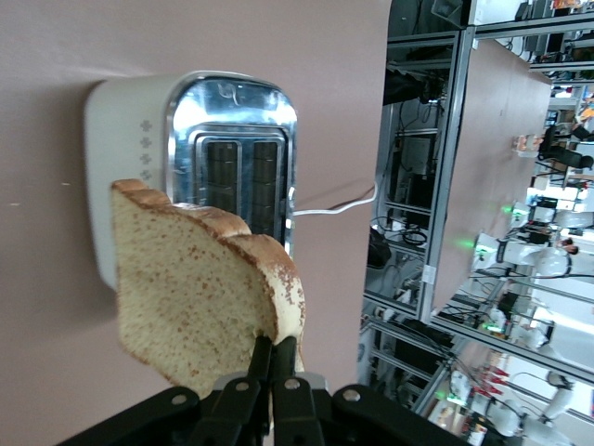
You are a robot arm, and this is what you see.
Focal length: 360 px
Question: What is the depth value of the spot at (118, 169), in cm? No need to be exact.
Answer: Approximately 32 cm

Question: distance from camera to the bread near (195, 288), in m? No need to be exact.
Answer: Approximately 0.17 m

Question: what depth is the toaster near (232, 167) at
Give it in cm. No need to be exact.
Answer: Approximately 32 cm

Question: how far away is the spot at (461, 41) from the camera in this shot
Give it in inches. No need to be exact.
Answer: Approximately 49 in

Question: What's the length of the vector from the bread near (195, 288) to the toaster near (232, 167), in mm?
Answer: Approximately 170 mm

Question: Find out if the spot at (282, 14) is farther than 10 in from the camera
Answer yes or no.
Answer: Yes

